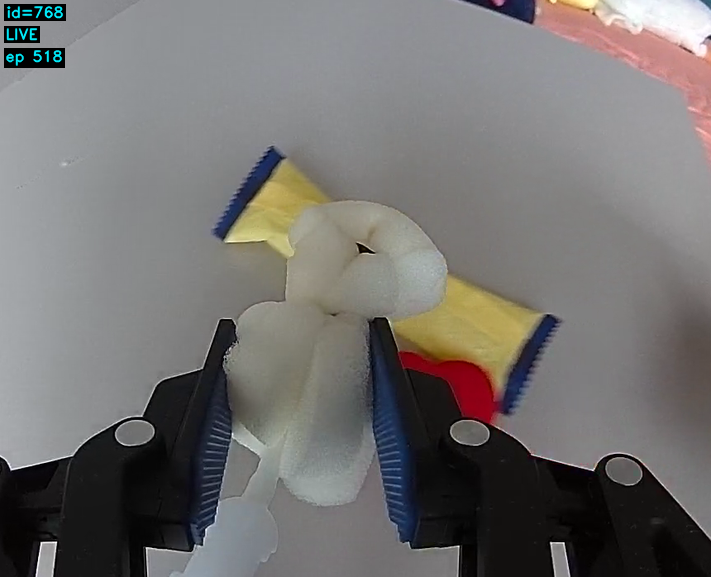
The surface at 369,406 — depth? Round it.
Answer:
0.11m.
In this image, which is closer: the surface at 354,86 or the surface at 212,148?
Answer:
The surface at 212,148.
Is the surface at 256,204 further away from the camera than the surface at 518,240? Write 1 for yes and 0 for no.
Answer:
0
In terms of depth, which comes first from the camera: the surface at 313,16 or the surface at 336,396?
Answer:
The surface at 336,396.
